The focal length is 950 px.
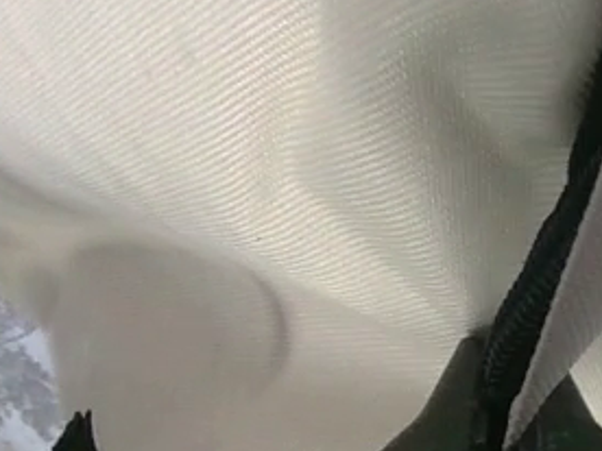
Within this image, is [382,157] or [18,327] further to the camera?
[18,327]

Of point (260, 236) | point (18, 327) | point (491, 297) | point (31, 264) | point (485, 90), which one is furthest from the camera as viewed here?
point (18, 327)

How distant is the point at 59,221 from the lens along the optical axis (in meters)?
0.250

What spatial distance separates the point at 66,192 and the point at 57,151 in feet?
0.071

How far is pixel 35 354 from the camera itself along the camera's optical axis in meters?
0.507

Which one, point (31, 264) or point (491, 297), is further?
point (31, 264)

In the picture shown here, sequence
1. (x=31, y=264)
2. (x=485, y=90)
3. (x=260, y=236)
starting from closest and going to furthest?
(x=485, y=90) < (x=260, y=236) < (x=31, y=264)

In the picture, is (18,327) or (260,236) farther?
(18,327)

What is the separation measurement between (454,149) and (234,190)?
0.047 m

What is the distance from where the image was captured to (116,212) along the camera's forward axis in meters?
0.215

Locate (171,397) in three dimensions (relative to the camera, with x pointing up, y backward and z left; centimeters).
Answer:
(-4.0, -22.9, 2.8)

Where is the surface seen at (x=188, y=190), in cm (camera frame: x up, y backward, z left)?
(0.6, -17.1, 1.8)

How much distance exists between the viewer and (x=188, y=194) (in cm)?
17.2

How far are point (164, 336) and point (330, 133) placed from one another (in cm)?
11.1

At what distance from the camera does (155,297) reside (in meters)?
0.236

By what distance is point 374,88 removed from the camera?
0.413 ft

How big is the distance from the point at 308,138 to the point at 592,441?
0.210 feet

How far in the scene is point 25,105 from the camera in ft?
0.662

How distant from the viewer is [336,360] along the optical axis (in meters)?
0.198

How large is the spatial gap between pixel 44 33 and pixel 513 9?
0.332 feet

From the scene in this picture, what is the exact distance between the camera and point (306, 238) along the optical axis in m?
0.155

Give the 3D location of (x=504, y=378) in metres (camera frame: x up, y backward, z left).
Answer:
(-0.020, -0.119, -0.026)

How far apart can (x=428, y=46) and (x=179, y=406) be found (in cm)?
13.4
